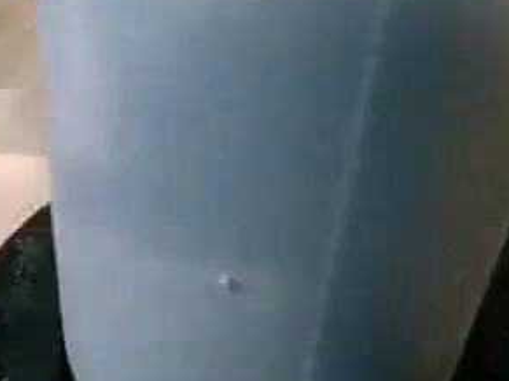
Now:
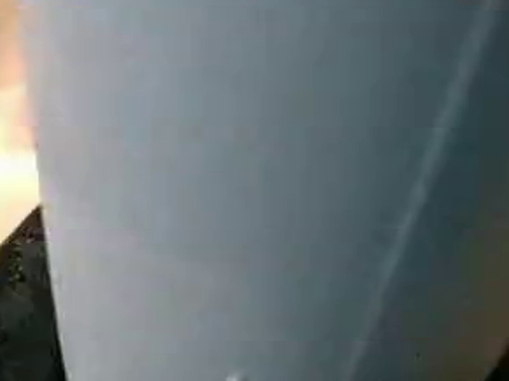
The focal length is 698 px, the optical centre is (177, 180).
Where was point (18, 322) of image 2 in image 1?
on the gripper
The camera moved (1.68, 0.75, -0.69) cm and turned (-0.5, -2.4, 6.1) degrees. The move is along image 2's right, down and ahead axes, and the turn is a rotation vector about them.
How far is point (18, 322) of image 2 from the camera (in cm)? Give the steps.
Match in image 1: it moves with the camera, so can't triangulate
Estimated depth: about 7.7 cm
